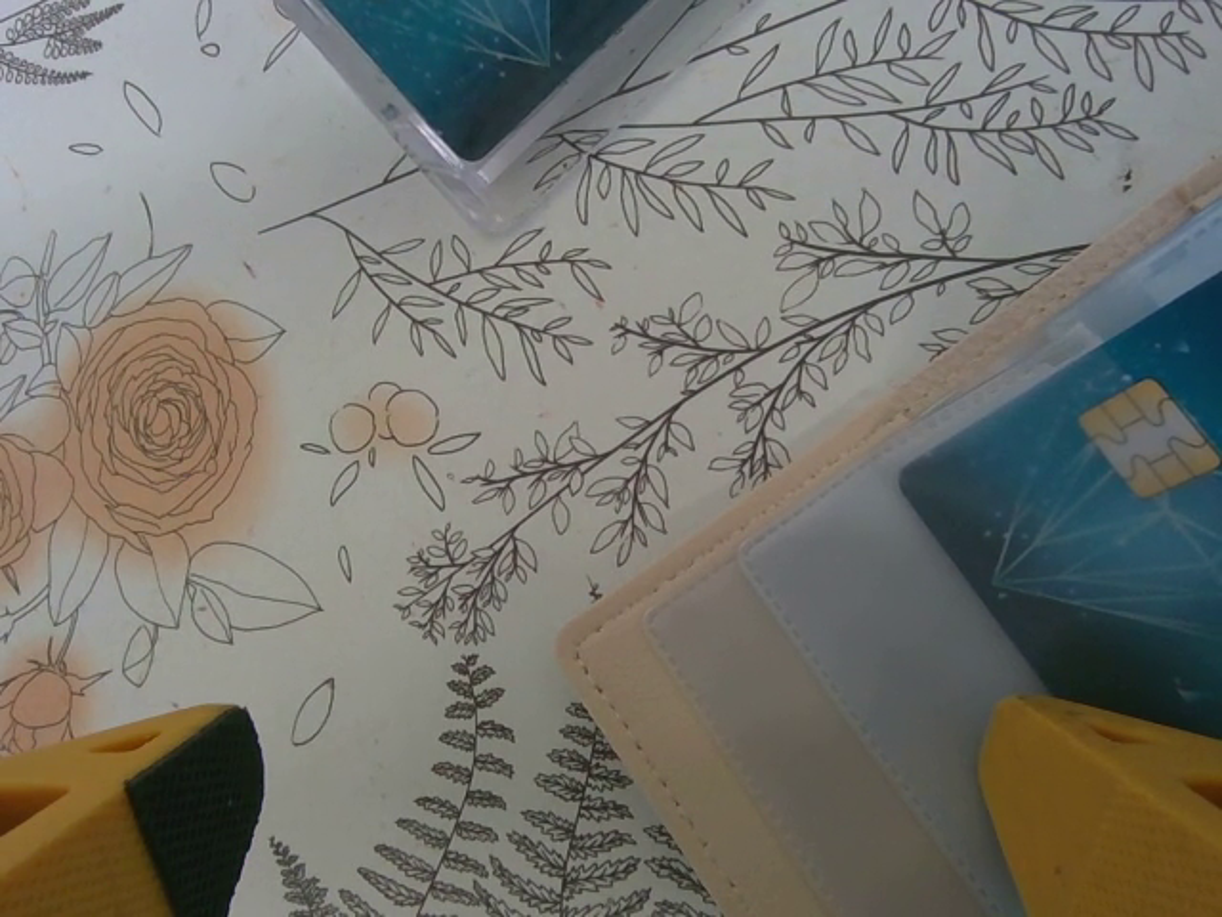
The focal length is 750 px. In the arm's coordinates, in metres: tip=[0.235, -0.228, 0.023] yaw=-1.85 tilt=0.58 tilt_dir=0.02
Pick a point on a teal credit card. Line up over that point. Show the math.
Teal credit card: pixel (1089, 554)
Going straight down, the gripper lands at: (639, 710)
Error right in the picture ≈ 0.058 m
Error up in the picture ≈ 0.022 m
Picture right, in the arm's axes = (cos(yaw), sin(yaw)) = (cos(-1.85), sin(-1.85)) = (-0.276, -0.961)
Picture up, in the arm's axes = (-sin(yaw), cos(yaw)) = (0.961, -0.276)
Move = error right * picture right + error up * picture up = 0.058 * (-0.276, -0.961) + 0.022 * (0.961, -0.276) = (0.005, -0.062) m
New position = tip + move = (0.235, -0.228) + (0.005, -0.062) = (0.240, -0.290) m
Distance to move = sqrt(0.005^2 + (-0.062)^2) = 0.062 m
Lined up already (within 0.02 m)? 0.062 >= 0.02, so no
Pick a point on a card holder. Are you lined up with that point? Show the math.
Card holder: pixel (802, 669)
Going straight down, the gripper lands at: (639, 710)
Error right in the picture ≈ 0.023 m
Error up in the picture ≈ 0.006 m
Picture right, in the arm's axes = (cos(yaw), sin(yaw)) = (cos(-1.85), sin(-1.85)) = (-0.276, -0.961)
Picture up, in the arm's axes = (-sin(yaw), cos(yaw)) = (0.961, -0.276)
Move = error right * picture right + error up * picture up = 0.023 * (-0.276, -0.961) + 0.006 * (0.961, -0.276) = (-0.001, -0.024) m
New position = tip + move = (0.235, -0.228) + (-0.001, -0.024) = (0.234, -0.252) m
Distance to move = sqrt((-0.001)^2 + (-0.024)^2) = 0.024 m
Lined up (within 0.02 m)? 0.024 >= 0.02, so no
